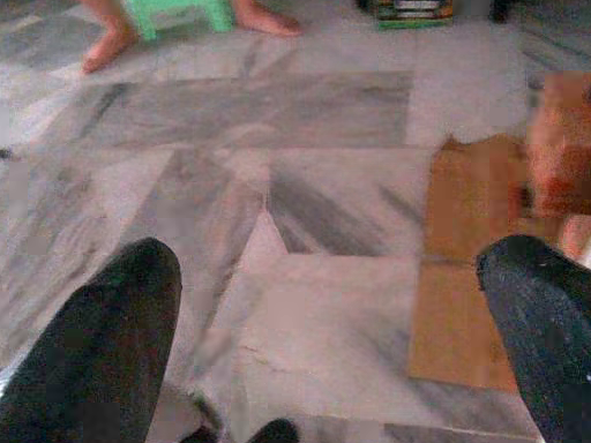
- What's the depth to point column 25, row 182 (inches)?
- 50.0 in
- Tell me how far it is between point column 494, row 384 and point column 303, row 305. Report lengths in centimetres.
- 35.3 cm
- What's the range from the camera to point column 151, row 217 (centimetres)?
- 109.5 cm
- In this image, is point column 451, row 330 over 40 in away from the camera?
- no
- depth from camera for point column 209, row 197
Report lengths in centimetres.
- 109.4 cm
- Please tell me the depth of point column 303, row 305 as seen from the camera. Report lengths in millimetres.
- 879 mm
